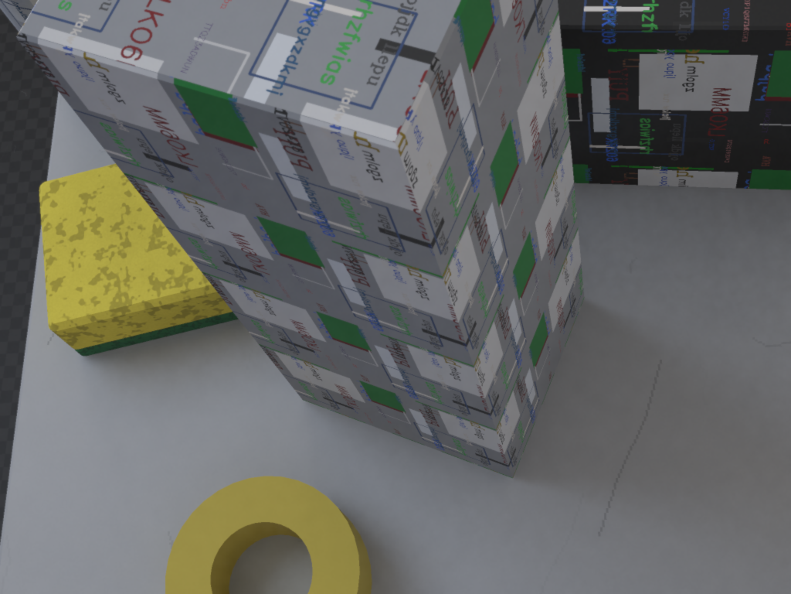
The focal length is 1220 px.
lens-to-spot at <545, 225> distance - 31.5 cm.
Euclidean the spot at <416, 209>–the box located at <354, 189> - 1.2 cm.
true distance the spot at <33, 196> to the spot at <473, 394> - 136.4 cm.
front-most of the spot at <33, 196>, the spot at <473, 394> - The spot at <473, 394>.
